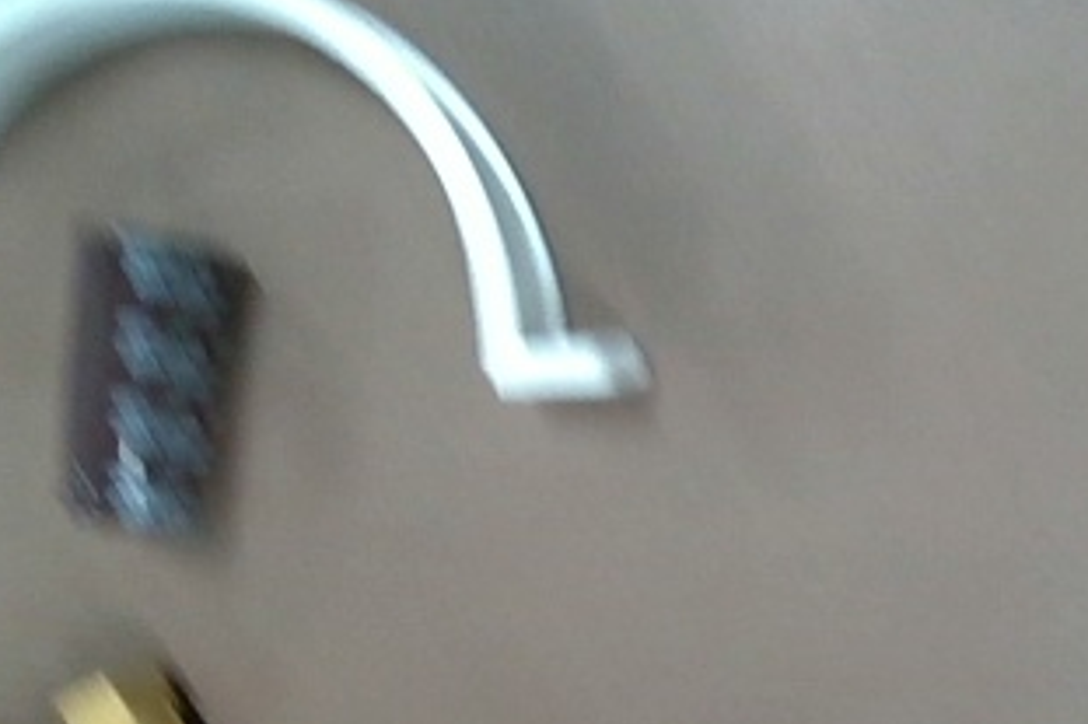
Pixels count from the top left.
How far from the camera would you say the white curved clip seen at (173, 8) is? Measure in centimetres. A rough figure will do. 28 cm or so.
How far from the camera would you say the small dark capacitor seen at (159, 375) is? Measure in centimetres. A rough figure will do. 28 cm or so.
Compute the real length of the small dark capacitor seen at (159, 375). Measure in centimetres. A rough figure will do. close to 6 cm
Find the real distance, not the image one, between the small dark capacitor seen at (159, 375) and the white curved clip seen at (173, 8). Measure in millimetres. Around 78 mm.
